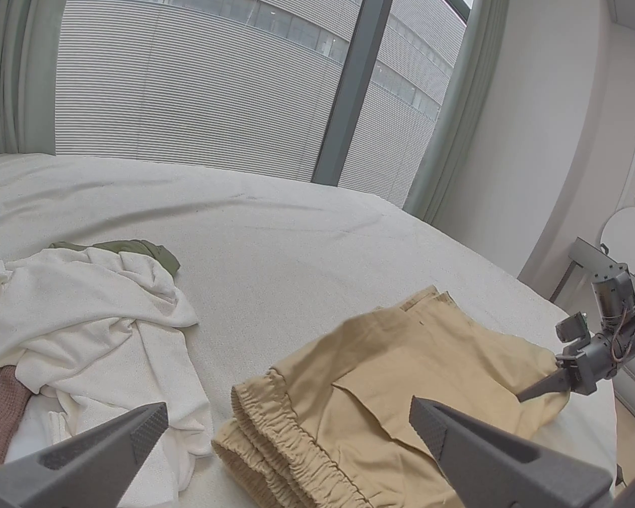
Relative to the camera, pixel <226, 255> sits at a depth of 0.39 metres.
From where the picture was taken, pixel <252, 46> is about 0.98 metres away.
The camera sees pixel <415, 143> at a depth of 1.67 metres.
